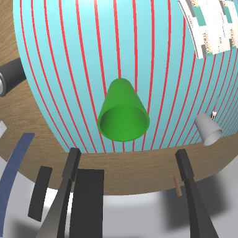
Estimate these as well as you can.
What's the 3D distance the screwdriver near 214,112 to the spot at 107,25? My estimate is 0.371 m.
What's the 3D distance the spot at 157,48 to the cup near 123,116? My estimate is 0.148 m.
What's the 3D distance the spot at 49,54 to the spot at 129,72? My estimate is 0.173 m.
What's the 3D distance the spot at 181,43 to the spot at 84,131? My estimate is 0.330 m.
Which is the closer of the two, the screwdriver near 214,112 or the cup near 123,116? The cup is the nearer one.
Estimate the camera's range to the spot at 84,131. Somewhere near 0.313 m.
